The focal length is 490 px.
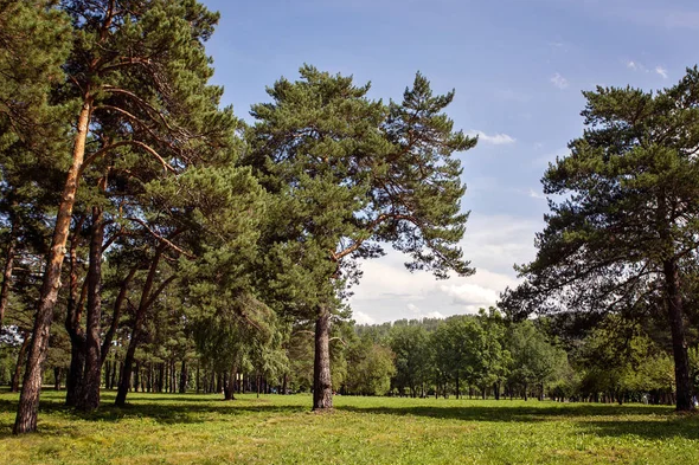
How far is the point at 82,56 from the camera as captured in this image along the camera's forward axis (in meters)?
17.8

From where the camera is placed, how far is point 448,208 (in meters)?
27.7

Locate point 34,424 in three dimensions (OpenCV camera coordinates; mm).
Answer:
(-9938, 6061, 15444)

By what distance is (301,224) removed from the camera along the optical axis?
80.3ft

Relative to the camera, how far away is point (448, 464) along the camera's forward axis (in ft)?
38.3

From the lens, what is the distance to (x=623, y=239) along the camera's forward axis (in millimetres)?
24208

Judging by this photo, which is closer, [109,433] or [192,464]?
[192,464]

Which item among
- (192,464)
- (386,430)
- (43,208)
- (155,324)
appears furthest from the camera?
(155,324)

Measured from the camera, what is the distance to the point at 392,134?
28.8 metres

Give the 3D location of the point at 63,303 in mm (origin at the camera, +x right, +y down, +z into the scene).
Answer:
(-24016, 5962, 41076)

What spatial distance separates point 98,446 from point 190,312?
9.34m

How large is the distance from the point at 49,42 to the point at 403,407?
2880 cm

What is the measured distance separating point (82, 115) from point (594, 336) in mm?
29048

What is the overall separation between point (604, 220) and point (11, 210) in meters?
29.9

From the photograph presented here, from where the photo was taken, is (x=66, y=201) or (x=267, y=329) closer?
(x=66, y=201)

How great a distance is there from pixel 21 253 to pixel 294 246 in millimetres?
21821

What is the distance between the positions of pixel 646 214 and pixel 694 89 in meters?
8.11

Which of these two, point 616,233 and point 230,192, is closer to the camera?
point 230,192

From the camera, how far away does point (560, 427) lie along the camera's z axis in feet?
63.3

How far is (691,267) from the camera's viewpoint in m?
26.1

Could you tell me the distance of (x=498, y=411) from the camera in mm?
29945

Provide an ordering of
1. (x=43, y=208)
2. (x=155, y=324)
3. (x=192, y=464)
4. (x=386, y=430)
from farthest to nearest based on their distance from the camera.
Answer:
(x=155, y=324)
(x=43, y=208)
(x=386, y=430)
(x=192, y=464)

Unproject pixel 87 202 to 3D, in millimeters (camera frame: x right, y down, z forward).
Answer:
(-10739, -1212, 20044)
